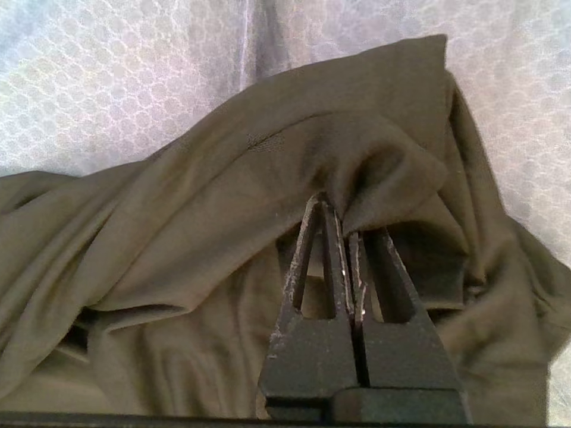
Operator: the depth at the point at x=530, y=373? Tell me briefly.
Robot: The camera is 141 mm from the point at x=530, y=373.
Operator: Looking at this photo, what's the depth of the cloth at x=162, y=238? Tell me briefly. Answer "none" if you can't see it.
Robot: Its depth is about 157 mm.
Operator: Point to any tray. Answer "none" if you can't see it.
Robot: none
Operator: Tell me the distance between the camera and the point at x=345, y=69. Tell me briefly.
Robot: Somewhere near 132 mm.
